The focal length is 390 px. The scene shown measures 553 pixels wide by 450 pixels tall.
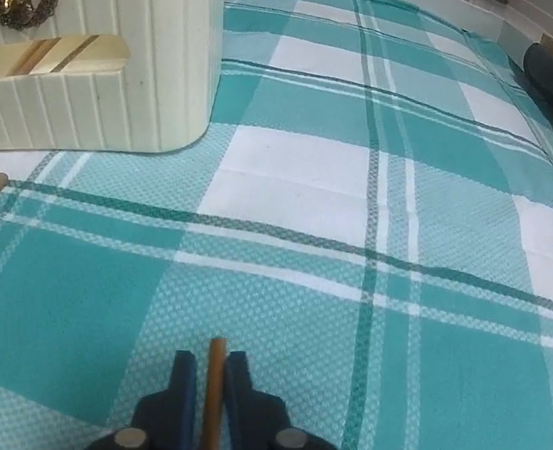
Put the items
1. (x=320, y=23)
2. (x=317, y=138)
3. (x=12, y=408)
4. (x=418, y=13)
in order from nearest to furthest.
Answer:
(x=12, y=408), (x=317, y=138), (x=320, y=23), (x=418, y=13)

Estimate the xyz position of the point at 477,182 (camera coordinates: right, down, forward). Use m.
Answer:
(0.126, -0.029, 0.217)

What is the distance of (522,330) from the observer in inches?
5.86

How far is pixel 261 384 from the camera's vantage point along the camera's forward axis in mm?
118

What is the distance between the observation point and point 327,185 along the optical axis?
7.48 inches

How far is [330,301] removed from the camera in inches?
5.70

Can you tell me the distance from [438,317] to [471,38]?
0.527m

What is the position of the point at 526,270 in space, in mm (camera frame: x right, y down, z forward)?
(135, 20, 174)

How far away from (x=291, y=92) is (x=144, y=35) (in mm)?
127

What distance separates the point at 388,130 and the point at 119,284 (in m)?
0.186

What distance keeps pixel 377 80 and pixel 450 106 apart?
2.52 inches

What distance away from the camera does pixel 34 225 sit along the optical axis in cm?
14.7

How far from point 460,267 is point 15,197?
0.215 m

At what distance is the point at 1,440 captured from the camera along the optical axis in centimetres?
8.5

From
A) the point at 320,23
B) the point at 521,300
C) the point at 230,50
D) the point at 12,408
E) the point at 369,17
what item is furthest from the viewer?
the point at 369,17

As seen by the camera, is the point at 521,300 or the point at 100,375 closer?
the point at 100,375

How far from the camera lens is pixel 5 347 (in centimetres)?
10.7

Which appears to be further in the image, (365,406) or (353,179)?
(353,179)

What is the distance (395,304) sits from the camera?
0.148 meters

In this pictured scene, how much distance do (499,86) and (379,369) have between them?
38.6cm

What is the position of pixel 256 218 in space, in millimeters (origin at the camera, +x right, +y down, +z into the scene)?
(-9, -3, 167)

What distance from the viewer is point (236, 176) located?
0.607ft

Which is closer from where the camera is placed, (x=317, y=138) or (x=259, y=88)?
(x=317, y=138)
